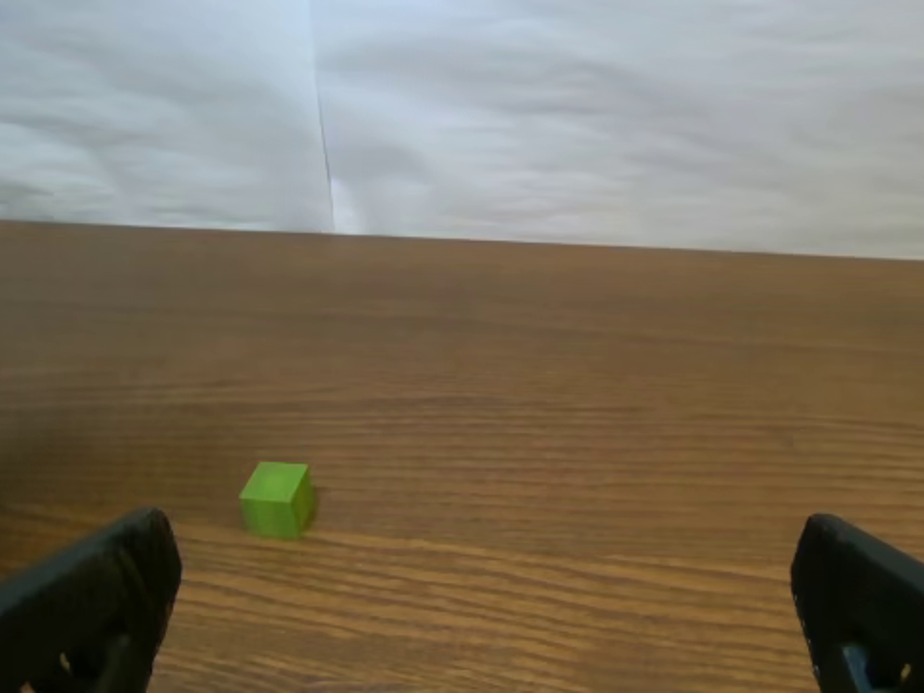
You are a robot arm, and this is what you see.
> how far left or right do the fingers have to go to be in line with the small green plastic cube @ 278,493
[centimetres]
Left 11.2 centimetres
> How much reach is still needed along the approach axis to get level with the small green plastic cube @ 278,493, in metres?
0.144 metres
